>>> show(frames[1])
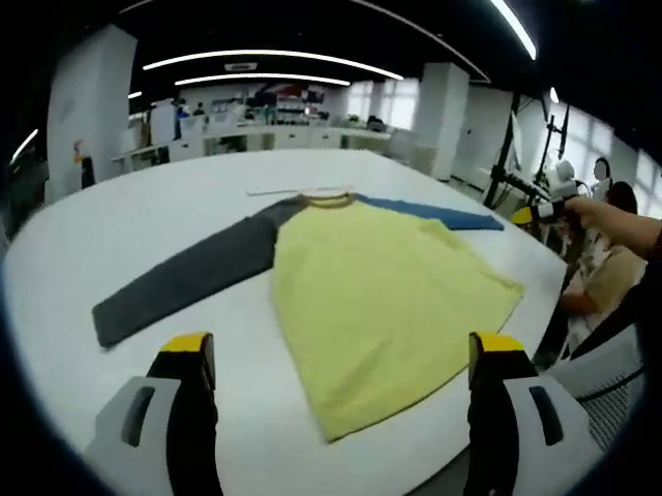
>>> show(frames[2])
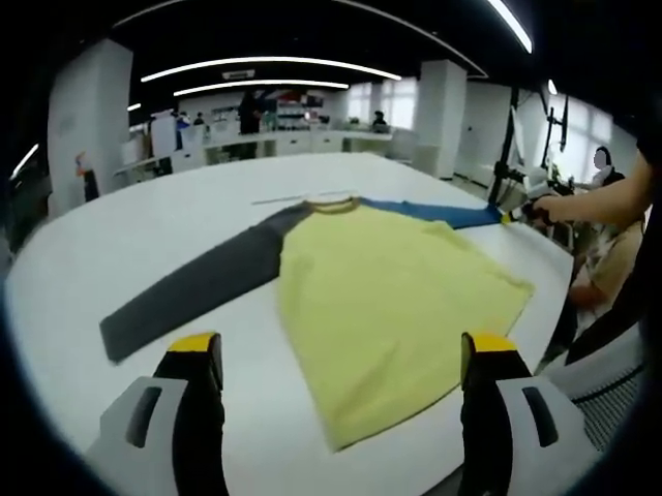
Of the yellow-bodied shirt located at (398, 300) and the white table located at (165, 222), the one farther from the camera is the white table.
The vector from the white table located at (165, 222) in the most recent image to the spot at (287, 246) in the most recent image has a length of 33.1 centimeters.
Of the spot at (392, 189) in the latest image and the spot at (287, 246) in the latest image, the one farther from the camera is the spot at (392, 189) in the latest image.
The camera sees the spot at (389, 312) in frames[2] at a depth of 24.0 centimeters.
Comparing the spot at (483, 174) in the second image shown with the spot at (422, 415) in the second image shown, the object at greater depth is the spot at (483, 174) in the second image shown.
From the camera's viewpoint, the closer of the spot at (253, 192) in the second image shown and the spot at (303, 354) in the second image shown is the spot at (303, 354) in the second image shown.
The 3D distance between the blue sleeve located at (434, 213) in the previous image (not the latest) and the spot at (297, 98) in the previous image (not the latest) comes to 677.8 centimeters.
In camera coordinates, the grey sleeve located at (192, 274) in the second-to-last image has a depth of 24.0 centimeters.
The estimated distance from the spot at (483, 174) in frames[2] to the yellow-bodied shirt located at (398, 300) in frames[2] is 513.7 centimeters.
